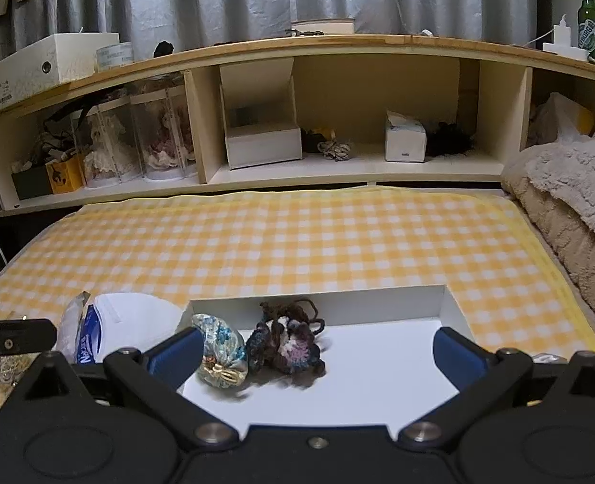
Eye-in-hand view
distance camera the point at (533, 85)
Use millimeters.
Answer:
Around 750 mm.
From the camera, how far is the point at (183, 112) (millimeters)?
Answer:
Somewhere near 734 mm.
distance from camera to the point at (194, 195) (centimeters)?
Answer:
74.1 cm from the camera.
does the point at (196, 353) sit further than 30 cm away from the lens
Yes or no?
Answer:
No
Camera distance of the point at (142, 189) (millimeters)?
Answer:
777 mm or so.
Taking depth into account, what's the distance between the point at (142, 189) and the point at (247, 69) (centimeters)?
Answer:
Close to 36.3 cm.
